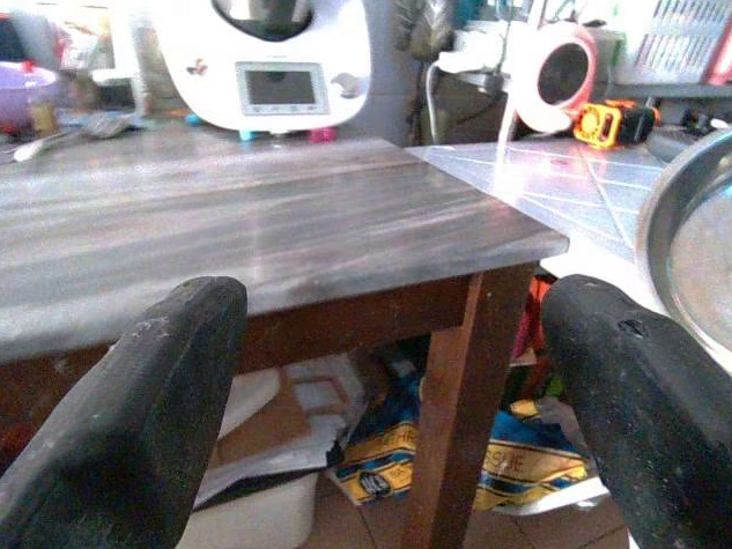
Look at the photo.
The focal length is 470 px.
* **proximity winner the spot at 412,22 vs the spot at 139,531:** The spot at 139,531.
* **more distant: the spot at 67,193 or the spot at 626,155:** The spot at 626,155.
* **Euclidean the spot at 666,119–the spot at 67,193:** 0.979 m.
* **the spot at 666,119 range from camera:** 0.883 m.
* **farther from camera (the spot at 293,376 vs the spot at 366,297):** The spot at 293,376.
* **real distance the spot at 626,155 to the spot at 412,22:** 0.440 m.
